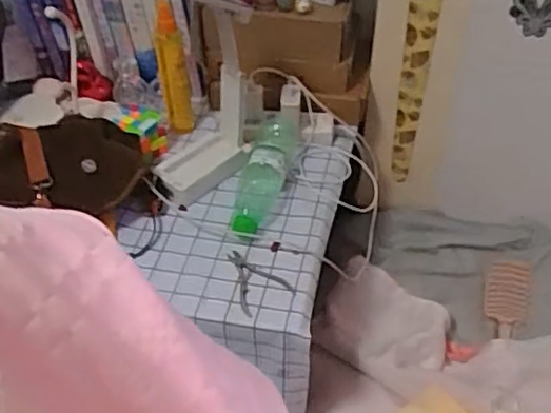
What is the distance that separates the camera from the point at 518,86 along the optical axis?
1.147 metres

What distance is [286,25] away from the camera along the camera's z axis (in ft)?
3.403

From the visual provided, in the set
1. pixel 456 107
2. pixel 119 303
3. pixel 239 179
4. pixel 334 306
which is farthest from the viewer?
pixel 456 107

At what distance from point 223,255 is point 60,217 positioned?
66.0cm

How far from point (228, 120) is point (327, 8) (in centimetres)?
22.9

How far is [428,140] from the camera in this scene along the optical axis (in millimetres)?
1310

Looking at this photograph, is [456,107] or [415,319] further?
[456,107]

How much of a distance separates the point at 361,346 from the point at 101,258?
0.836 m

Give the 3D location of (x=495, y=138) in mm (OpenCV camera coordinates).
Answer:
(408, -124, 1252)

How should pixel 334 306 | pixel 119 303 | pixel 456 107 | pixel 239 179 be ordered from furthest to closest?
pixel 456 107
pixel 334 306
pixel 239 179
pixel 119 303

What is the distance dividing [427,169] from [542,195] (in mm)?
225

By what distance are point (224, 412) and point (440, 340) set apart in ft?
2.771

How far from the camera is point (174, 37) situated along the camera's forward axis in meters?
1.031

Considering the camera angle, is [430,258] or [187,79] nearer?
[187,79]

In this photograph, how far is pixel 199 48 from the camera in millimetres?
1096

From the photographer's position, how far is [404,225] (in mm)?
1218

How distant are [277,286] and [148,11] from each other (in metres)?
0.473

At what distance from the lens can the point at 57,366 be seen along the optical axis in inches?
8.34

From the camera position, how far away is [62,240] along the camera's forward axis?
24.5 centimetres

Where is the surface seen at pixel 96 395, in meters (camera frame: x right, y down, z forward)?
(-0.059, 0.063, 0.221)

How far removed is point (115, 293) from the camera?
250mm

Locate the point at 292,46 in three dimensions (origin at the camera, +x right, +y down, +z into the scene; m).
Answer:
(0.026, -0.245, 1.061)

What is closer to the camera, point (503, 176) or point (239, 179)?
point (239, 179)
